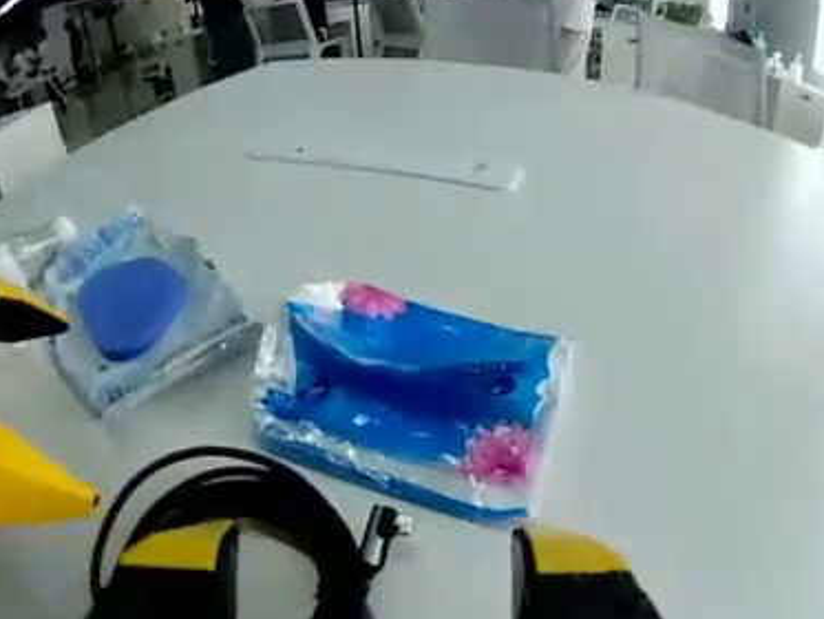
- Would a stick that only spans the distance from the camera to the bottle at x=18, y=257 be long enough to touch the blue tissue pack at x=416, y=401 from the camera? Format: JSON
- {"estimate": "yes"}
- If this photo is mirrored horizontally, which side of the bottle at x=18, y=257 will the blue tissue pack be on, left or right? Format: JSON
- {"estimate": "left"}
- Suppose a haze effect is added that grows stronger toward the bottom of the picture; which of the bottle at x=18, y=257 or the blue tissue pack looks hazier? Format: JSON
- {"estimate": "the blue tissue pack"}
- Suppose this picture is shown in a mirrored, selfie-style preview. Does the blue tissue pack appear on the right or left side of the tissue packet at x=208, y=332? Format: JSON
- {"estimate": "left"}
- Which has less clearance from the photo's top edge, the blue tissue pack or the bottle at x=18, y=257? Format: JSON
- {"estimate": "the bottle"}
